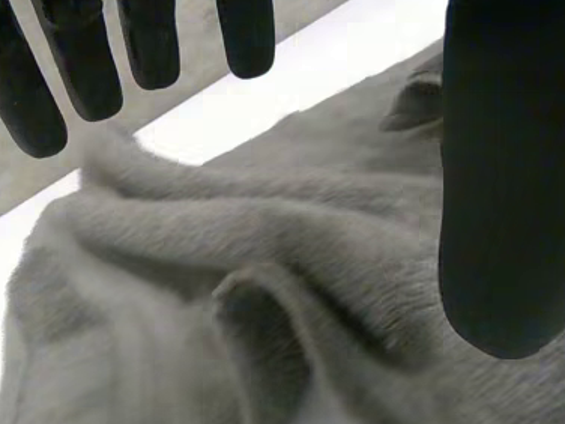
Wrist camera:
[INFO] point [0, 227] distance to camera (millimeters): 622
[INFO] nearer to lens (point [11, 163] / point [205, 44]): point [11, 163]
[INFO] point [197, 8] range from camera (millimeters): 756
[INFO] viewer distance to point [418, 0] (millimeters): 738
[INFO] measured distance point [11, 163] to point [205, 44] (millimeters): 285
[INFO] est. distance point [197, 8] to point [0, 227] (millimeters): 363
